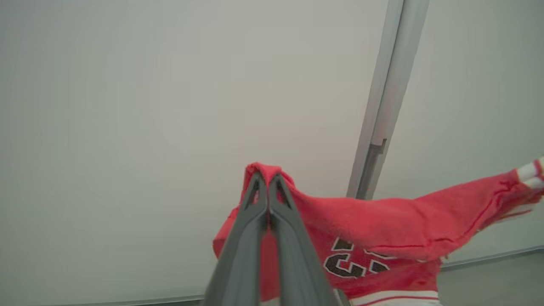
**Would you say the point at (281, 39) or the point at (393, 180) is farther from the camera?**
point at (393, 180)

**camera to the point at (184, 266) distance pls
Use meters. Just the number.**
0.439

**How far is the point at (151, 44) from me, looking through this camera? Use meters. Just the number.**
0.273

